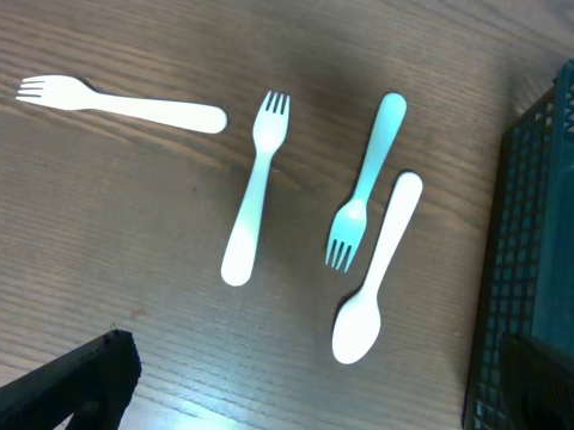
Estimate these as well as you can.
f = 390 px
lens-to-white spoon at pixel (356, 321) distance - 293 mm
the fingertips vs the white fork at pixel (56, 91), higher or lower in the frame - lower
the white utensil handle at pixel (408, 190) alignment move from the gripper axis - 78 mm right, 50 mm down
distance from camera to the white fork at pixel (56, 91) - 298 mm
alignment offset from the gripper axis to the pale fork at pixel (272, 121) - 34 mm left, 2 mm up
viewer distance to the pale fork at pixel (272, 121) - 314 mm
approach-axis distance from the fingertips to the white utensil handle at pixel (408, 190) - 226 mm
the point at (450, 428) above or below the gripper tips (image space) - below
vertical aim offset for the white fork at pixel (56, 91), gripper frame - 28 mm up
